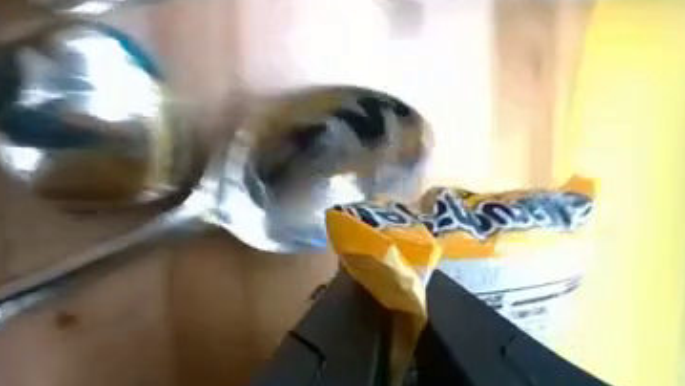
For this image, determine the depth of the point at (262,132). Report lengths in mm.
145
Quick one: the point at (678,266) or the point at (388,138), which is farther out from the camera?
point at (678,266)
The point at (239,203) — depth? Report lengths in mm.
144
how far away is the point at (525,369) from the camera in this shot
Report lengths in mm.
66
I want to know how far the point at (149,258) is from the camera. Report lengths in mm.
140
